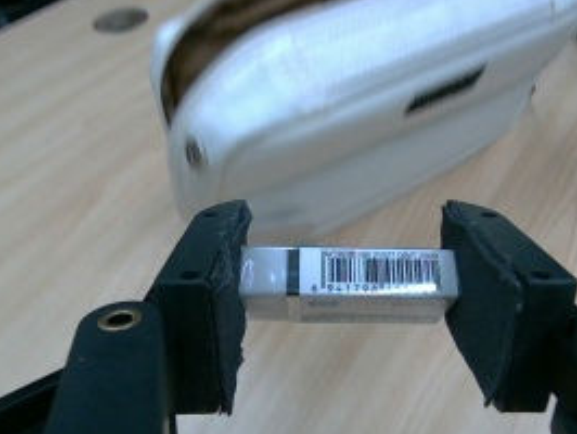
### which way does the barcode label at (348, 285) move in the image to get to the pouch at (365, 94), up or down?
up

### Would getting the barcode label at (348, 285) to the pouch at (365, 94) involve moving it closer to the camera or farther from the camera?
farther

